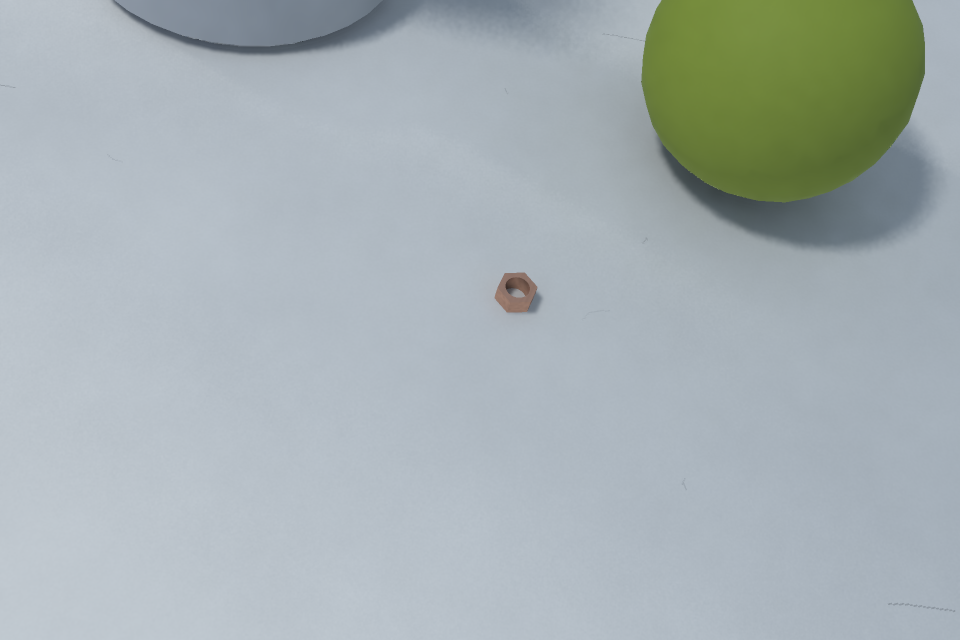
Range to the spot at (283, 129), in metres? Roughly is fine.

Depth: 0.29 metres.

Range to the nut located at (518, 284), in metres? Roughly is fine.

Depth: 0.27 metres.

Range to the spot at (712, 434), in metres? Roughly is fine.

Depth: 0.25 metres.

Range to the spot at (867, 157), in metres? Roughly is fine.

Depth: 0.27 metres.

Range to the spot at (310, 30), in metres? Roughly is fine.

Depth: 0.30 metres.

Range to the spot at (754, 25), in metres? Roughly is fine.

Depth: 0.25 metres.

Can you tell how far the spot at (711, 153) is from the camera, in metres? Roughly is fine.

The camera is 0.27 metres from the spot at (711, 153).

